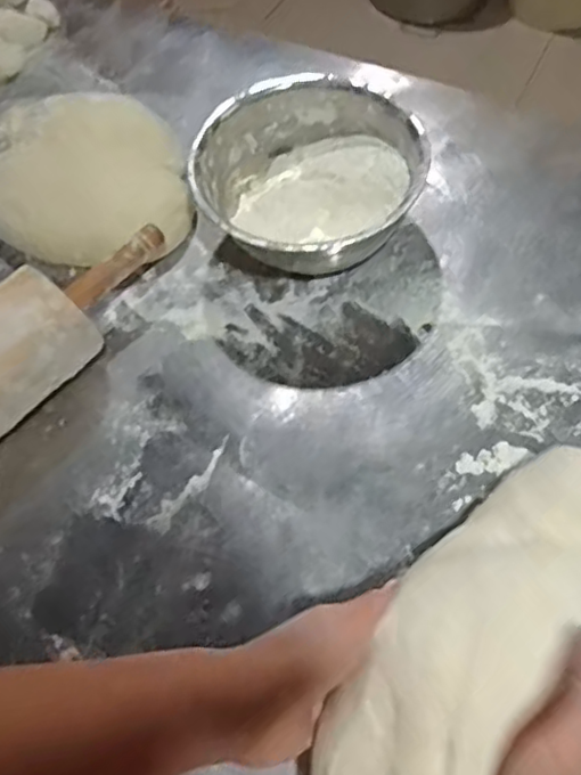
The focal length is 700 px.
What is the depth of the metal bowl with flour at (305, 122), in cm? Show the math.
Endpoints: (187, 174), (428, 174)
True size ≈ 21.1 cm
Apparent size = 428 - 187 = 241 px
Depth = focal length * true size / apparent size = 700 * 21.1 / 241 = 61.3 cm
